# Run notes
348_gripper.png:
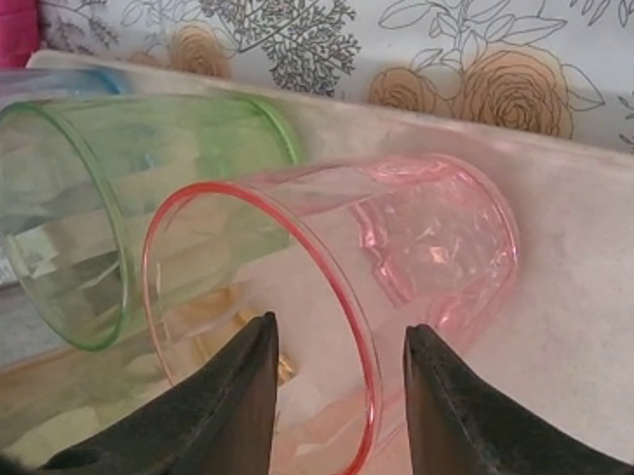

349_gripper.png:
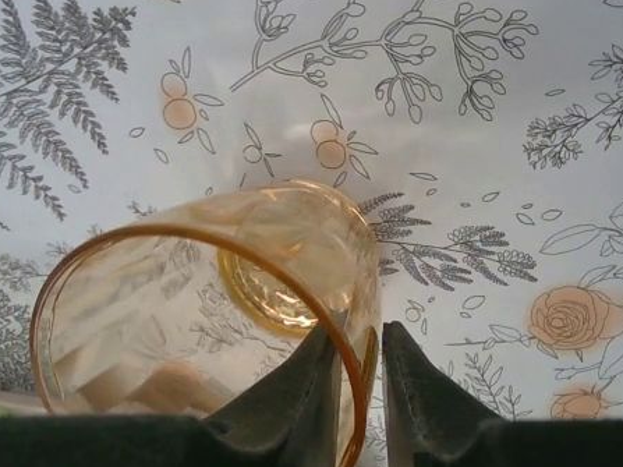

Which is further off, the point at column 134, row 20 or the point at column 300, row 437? The point at column 134, row 20.
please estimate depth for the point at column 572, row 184 17.5cm.
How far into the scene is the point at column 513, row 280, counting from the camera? 19.1cm.
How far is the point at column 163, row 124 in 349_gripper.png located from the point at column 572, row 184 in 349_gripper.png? 14.7cm.
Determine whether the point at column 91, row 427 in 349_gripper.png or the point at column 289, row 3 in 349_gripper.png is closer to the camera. The point at column 91, row 427 in 349_gripper.png.
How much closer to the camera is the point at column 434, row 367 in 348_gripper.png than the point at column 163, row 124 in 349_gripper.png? 9.9cm.
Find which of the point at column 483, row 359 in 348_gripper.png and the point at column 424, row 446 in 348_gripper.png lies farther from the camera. The point at column 483, row 359 in 348_gripper.png.
